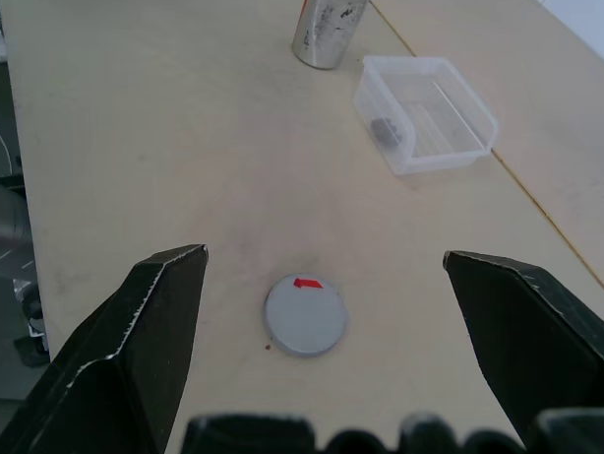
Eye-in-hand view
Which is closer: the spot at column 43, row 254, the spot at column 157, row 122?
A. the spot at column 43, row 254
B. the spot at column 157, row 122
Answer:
A
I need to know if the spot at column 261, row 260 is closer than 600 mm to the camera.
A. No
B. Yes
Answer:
B
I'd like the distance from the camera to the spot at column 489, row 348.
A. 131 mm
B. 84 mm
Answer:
B
